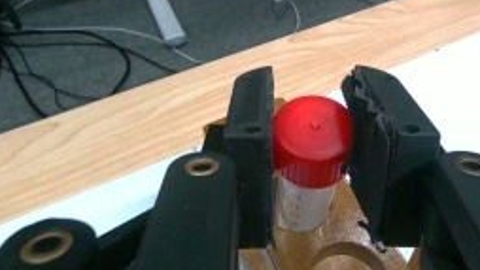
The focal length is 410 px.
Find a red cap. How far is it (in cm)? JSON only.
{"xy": [310, 121], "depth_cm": 9.5}
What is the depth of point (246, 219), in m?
0.080
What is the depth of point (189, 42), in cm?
136.2
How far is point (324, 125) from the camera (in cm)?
9.5
